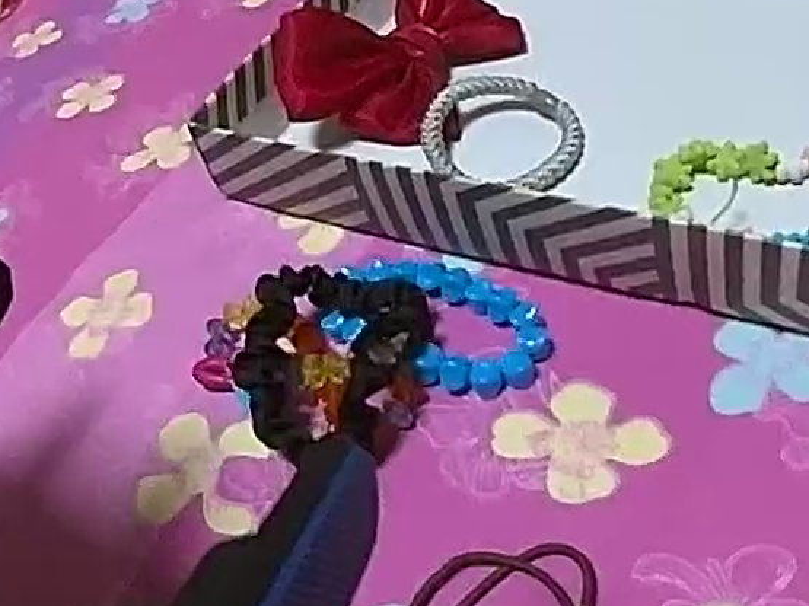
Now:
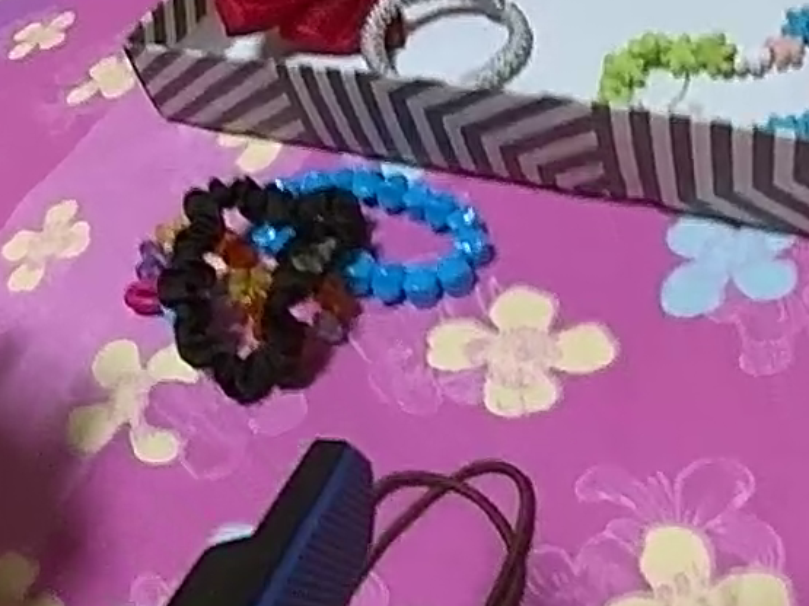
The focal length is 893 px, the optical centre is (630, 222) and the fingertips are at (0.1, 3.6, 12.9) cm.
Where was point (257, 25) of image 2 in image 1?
[318, 111]
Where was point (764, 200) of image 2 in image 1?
[806, 309]
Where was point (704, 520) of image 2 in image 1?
[750, 600]
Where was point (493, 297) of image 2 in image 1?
[553, 391]
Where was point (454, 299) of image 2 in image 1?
[516, 392]
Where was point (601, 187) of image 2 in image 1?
[654, 290]
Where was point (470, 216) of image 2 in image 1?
[531, 313]
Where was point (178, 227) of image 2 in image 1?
[250, 311]
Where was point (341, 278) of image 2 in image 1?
[411, 369]
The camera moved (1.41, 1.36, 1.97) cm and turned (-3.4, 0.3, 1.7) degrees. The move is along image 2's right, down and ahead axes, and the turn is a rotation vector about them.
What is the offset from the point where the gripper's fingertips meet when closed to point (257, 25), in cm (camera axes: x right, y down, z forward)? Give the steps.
Match in image 1: (318, 111)
Lens distortion: too large to triangulate
Depth by eye ~ 29.3 cm
Right of the camera ~ -13.3 cm
Down from the camera ~ -7.0 cm
From the fingertips = (right, down, depth) - fingertips = (-13.3, -7.0, 29.3) - (0.1, 3.6, 12.9) = (-13.4, -10.6, 16.4) cm
Is that point where the fingertips would close? no
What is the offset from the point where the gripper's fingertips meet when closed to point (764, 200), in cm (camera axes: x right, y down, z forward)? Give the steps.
Match in image 1: (806, 309)
Lens distortion: small
Without the rotation = (806, 309) rotated by (3.4, -0.3, -1.7) degrees = (802, 251)
Shift in y = 251 - 200 = 51 px
Pixels from centre = 251 - 222 = 29 px
Depth = (focal length * move down - pixels from centre * move ahead) / shift = (893 * 1.36 - 29 * 1.97) / 51 = (1214.48 - 57.13) / 51 = 1157.35 / 51 = 22.7 cm
Right of the camera = (x - centre x) * depth / focal length = (764 - 630) * 22.7 / 893 = 3.4 cm
Down from the camera = (y - centre y) * depth / focal length = (200 - 222) * 22.7 / 893 = -0.6 cm
From the fingertips = (right, down, depth) - fingertips = (3.4, -0.6, 22.7) - (0.1, 3.6, 12.9) = (3.3, -4.2, 9.8) cm
Is that point where the fingertips would close? no
